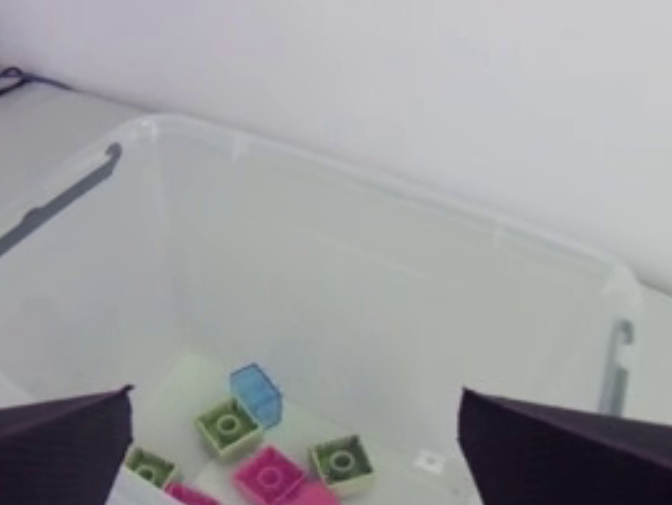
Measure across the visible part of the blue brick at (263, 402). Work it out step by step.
Actual span ≈ 4.1 cm
Opposite edges: (238, 370), (279, 421)
Apparent span = √((279 - 238)² + (421 - 370)²) = 65 px
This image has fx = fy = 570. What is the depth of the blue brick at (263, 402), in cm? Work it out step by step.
Depth = focal length · actual span / apparent span = 570 · 4.1 / 65 = 36.0 cm
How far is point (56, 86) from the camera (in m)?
0.80
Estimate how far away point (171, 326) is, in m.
0.39
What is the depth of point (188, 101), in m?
0.68
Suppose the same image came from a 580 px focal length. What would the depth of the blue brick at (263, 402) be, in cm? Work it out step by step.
Depth = focal length · actual span / apparent span = 580 · 4.1 / 65 = 36.6 cm
